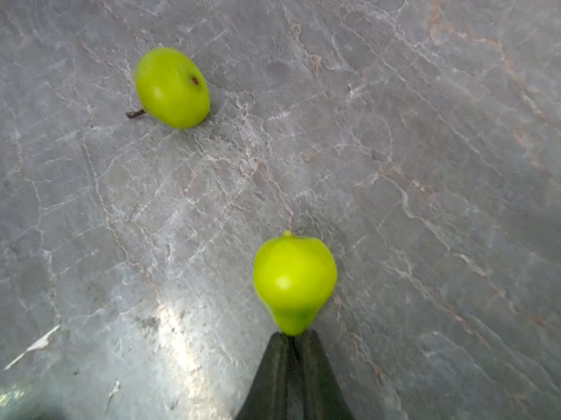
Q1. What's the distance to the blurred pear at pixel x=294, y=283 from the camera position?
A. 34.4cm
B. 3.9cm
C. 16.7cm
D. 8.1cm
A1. D

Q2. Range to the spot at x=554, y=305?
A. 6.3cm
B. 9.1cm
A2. B

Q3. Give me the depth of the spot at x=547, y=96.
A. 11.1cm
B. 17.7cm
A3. A

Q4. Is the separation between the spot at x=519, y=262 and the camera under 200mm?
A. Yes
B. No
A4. A

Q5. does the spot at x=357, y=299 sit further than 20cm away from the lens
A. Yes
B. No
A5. B

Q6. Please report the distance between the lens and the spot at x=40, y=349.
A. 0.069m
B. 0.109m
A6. B

